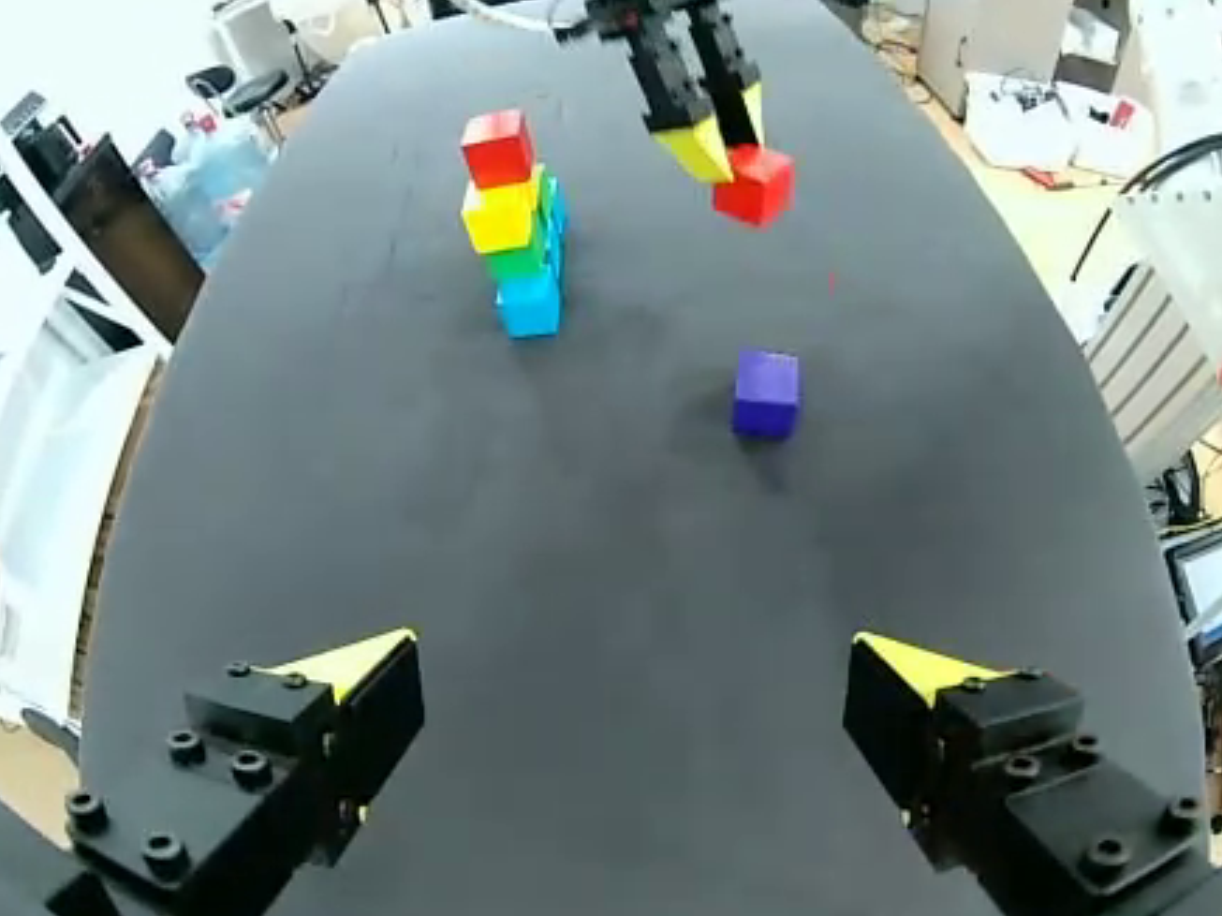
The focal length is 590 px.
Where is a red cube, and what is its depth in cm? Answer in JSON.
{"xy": [501, 158], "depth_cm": 27.2}
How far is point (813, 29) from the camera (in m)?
0.561
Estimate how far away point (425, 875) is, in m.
0.197
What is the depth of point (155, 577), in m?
0.285
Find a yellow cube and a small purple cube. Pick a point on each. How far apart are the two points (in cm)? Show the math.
Yellow cube: at (501, 214), depth ~ 28.3 cm
Small purple cube: at (768, 391), depth ~ 27.5 cm
Difference across the image ~ 16.0 cm
Depth difference = 28.3 - 27.5 = 0.8 cm
Distance = sqrt(difference across the image**2 + depth difference**2) = sqrt(16.0**2 + 0.8**2) = 16.0 cm
